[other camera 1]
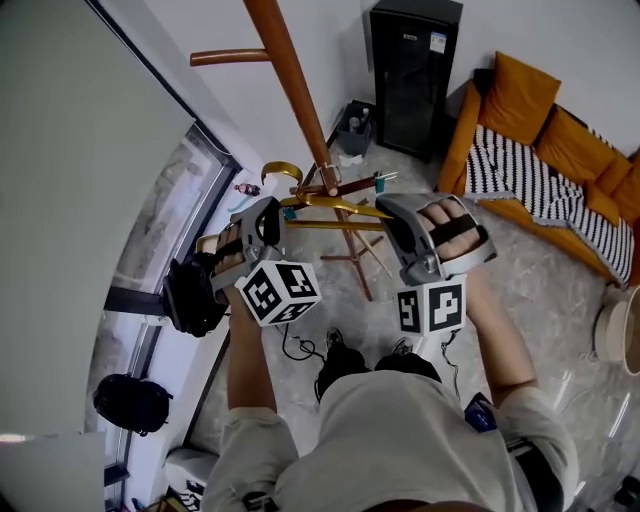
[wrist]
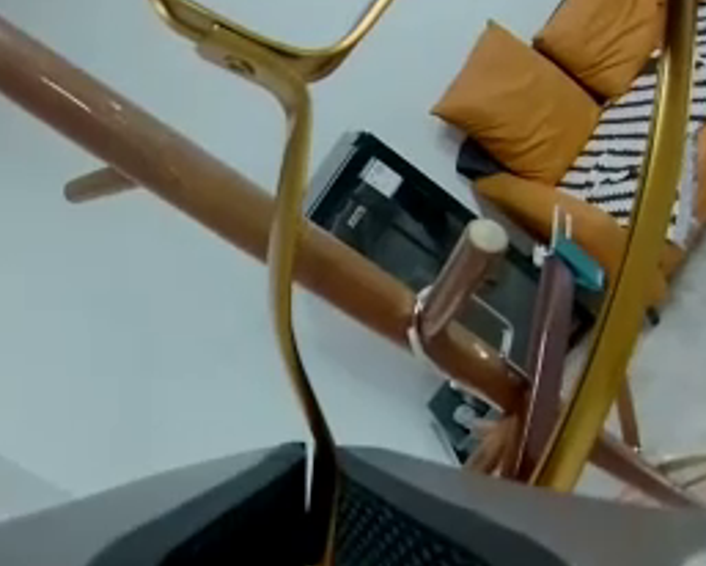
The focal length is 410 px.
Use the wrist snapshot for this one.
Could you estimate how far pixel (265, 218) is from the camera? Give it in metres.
0.19
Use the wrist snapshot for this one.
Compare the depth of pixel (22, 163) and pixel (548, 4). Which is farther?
pixel (548, 4)
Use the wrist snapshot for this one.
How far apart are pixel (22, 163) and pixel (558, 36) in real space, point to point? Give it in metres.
1.94
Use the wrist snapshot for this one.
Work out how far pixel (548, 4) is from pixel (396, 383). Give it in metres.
1.58
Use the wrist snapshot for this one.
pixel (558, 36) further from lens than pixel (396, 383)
no
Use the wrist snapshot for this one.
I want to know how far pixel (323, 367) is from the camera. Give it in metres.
1.53
